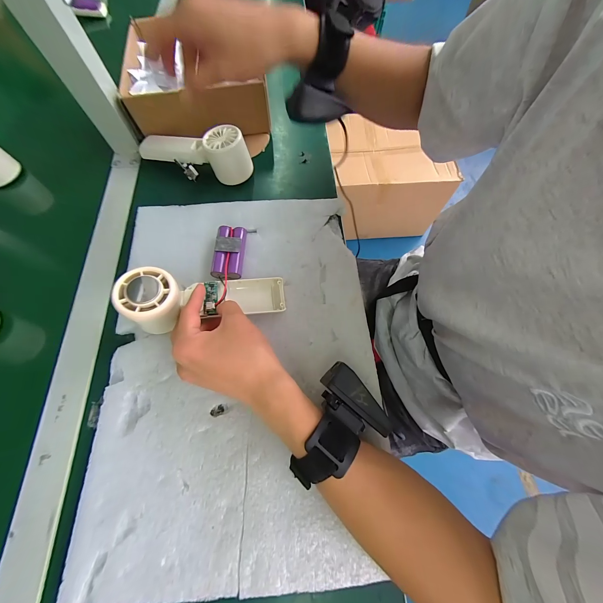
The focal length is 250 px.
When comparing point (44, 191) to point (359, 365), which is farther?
point (44, 191)

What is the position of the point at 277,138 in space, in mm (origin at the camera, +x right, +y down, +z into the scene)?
(-40, -266, 414)

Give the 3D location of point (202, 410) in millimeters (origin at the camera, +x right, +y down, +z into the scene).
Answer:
(-100, 110, 256)

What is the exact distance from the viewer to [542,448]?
0.665 feet

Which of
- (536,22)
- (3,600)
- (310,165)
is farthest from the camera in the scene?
(310,165)

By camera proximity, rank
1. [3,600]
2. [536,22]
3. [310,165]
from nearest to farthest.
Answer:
[536,22] → [3,600] → [310,165]

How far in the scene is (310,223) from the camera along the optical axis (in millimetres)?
344

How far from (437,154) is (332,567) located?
465mm

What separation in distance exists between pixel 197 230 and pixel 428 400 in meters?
0.419

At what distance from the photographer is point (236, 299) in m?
0.293

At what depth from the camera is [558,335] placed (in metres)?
0.174

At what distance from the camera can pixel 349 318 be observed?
0.287m

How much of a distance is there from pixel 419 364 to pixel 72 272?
3.023 feet

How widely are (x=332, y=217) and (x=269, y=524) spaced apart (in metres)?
0.342

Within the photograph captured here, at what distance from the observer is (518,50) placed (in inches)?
7.71

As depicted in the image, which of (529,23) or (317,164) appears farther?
(317,164)

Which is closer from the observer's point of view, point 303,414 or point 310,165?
point 303,414

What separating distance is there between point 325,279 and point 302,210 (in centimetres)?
11.3

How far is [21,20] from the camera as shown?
26.6 centimetres

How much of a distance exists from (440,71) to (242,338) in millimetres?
331

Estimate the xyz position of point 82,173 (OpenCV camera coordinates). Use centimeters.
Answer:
(-86.8, -50.8, 100.5)

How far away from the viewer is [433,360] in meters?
0.359

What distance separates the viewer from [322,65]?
25.7cm
